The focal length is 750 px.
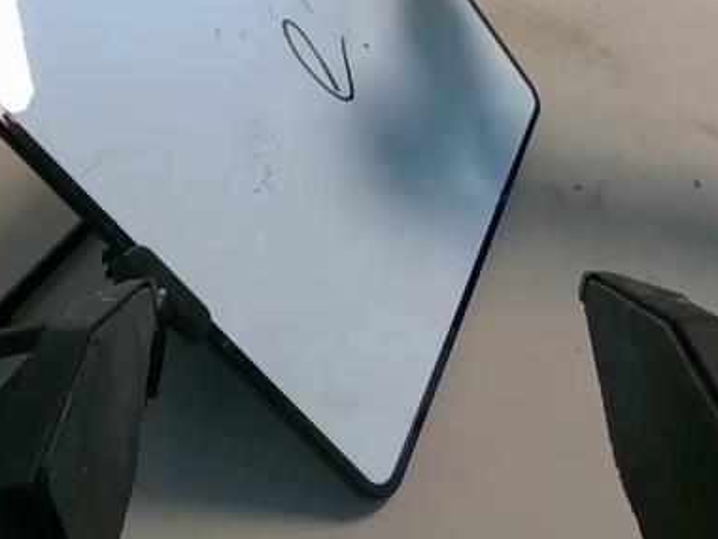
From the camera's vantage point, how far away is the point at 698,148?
26.1 cm

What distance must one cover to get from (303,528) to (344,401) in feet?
0.086

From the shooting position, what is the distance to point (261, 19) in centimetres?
17.1

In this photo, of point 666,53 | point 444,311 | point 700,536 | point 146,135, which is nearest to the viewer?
point 700,536

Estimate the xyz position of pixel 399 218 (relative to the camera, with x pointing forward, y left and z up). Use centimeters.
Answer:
(18.6, -1.0, 1.3)

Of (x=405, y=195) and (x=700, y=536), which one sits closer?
(x=700, y=536)

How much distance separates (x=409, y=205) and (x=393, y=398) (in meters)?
0.053

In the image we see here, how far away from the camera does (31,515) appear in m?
0.067

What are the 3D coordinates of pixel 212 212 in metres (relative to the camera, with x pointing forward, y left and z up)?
(0.142, 0.028, 0.011)

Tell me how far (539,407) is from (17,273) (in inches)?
5.27

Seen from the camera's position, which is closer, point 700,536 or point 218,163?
point 700,536

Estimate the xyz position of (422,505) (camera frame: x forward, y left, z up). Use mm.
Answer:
(154, -13, -48)

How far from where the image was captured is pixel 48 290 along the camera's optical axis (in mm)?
181

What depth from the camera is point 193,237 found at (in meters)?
0.136

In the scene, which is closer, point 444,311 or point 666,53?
point 444,311

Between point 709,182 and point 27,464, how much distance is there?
236mm

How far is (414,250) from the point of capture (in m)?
0.186

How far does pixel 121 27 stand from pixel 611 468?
0.136 m

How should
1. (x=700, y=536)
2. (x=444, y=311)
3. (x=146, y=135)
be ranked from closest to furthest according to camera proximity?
1. (x=700, y=536)
2. (x=146, y=135)
3. (x=444, y=311)

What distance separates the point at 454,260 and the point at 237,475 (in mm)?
80

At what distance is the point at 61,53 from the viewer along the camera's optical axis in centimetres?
12.6

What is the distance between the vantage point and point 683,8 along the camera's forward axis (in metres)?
0.341

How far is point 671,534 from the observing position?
8.9cm
